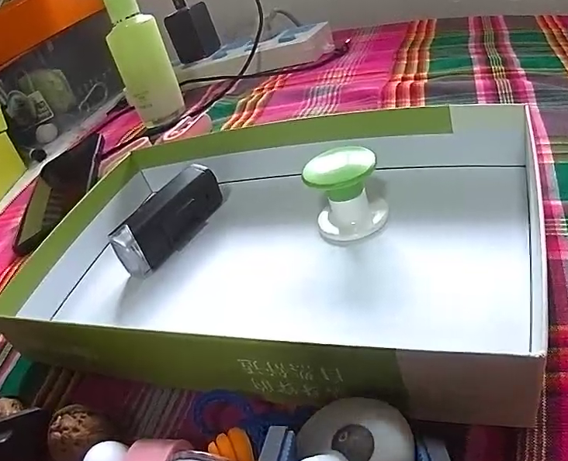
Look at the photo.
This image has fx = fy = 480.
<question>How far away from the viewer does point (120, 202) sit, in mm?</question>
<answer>298 millimeters.</answer>
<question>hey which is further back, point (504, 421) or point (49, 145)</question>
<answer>Point (49, 145).</answer>
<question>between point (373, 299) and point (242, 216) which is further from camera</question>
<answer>Point (242, 216).</answer>
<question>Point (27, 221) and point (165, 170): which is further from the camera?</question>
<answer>Point (27, 221).</answer>
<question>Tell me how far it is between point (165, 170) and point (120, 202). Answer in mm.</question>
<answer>36 millimeters.</answer>
